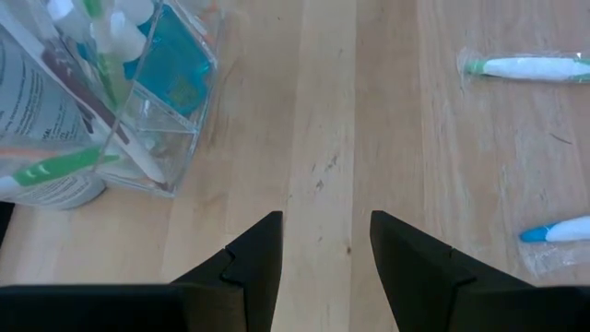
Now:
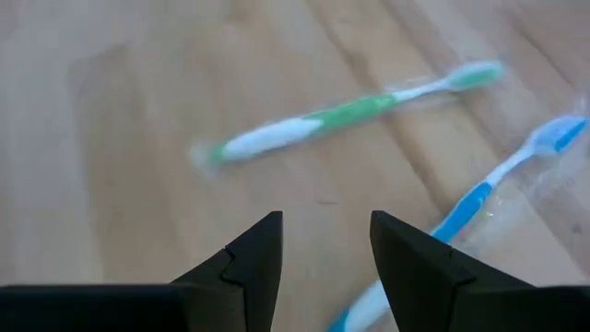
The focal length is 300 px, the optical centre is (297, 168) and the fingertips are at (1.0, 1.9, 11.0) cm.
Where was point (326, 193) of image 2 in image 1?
[566, 131]
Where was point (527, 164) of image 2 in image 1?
out of view
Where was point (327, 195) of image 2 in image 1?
[563, 133]
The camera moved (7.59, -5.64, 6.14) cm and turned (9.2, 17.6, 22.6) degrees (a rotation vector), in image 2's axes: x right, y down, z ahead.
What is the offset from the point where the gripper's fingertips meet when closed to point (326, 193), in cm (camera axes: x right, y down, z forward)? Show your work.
Same point in image 1: (566, 131)
Lens distortion: small
With the camera's turn undone = (566, 131) rotated by (-9.2, -17.6, -22.6) degrees = (412, 116)
Shift in x = 412 - 326 = 86 px
Pixels from centre = 412 - 297 = 115 px
Depth = (focal length * move right - pixels from centre * move ahead) / shift = (300 * 7.59 - 115 * 6.14) / 86 = (2277 - 706.1) / 86 = 1570.9 / 86 = 18.3 cm
Right of the camera = (x - centre x) * depth / focal length = (326 - 297) * 18.3 / 300 = 1.8 cm
Down from the camera = (y - centre y) * depth / focal length = (193 - 168) * 18.3 / 300 = 1.5 cm
From the fingertips = (right, down, depth) - fingertips = (1.8, 1.5, 18.3) - (1.0, 1.9, 11.0) = (0.8, -0.4, 7.3) cm
Between the fingers? no
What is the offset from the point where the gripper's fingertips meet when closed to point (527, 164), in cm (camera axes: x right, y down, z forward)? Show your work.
Same point in image 1: out of view, so can't triangulate
Depth by eye ≈ 17.2 cm
Right of the camera ≈ 13.4 cm
Down from the camera ≈ -0.3 cm
From the fingertips = (right, down, depth) - fingertips = (13.4, -0.3, 17.2) - (1.0, 1.9, 11.0) = (12.4, -2.2, 6.2) cm
Between the fingers? no
